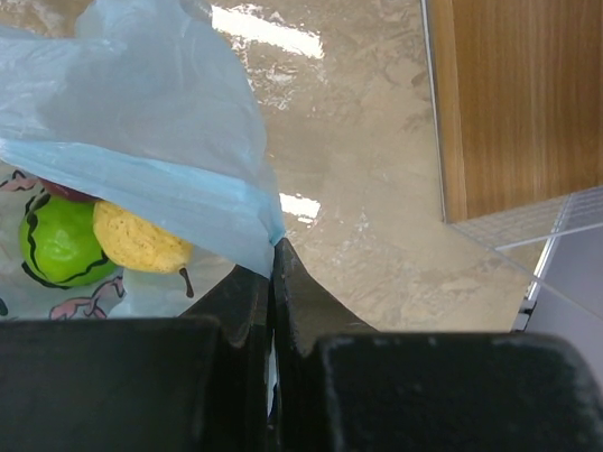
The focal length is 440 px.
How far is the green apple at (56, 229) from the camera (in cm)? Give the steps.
Actual size ≈ 7.1 cm
Edge pixels: (44, 194), (77, 285)
Apparent size = √((77 - 44)² + (285 - 194)²) = 97 px
Depth = focal length × actual size / apparent size = 440 × 7.1 / 97 = 32.2 cm
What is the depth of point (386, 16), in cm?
39.5
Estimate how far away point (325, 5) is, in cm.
38.4
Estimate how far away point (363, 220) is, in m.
0.442
